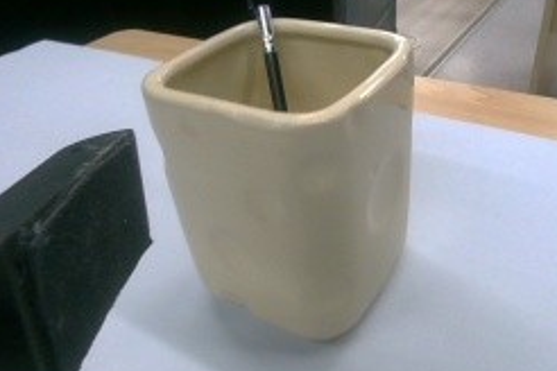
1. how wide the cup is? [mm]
Somewhere near 96 millimetres.
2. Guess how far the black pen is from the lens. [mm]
Estimated at 210 millimetres.
